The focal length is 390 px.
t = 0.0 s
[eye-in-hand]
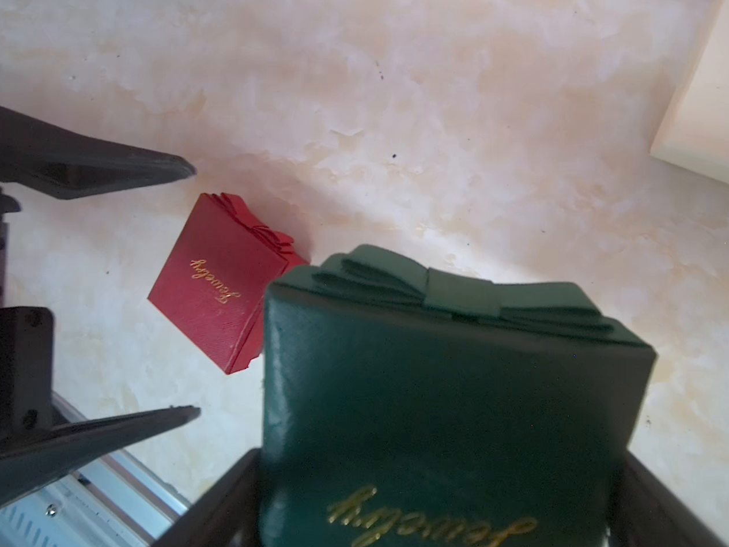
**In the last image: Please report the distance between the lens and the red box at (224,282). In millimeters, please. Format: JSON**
{"result_mm": 282}

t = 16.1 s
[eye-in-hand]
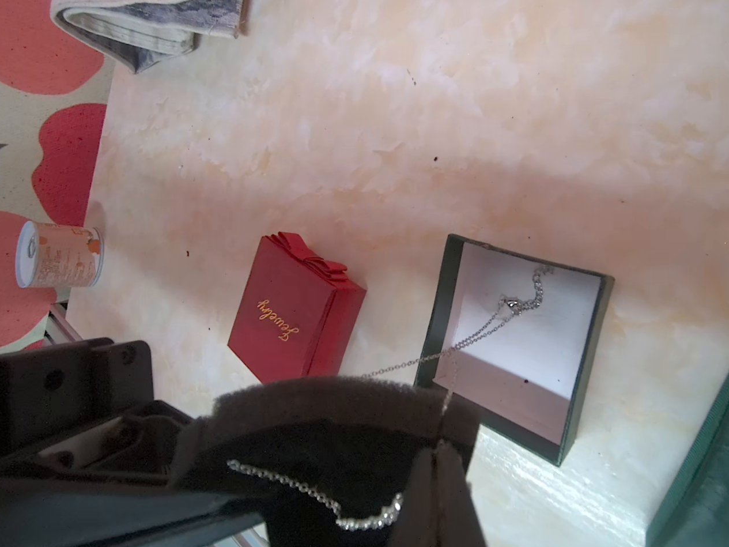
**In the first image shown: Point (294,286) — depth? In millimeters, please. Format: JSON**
{"result_mm": 82}

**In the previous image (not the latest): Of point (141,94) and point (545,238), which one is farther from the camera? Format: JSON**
{"result": "point (141,94)"}

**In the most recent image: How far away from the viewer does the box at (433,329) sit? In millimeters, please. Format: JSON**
{"result_mm": 210}

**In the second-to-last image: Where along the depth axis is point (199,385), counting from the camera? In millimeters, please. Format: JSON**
{"result_mm": 338}

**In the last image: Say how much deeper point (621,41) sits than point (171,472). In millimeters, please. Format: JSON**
{"result_mm": 58}

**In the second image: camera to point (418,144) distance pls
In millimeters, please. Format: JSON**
{"result_mm": 251}

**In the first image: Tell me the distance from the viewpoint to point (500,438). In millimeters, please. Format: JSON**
{"result_mm": 77}

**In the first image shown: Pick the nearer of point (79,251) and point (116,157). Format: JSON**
{"result": "point (116,157)"}

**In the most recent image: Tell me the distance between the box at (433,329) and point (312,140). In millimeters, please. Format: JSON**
{"result_mm": 187}

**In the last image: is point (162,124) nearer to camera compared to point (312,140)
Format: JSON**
{"result": false}

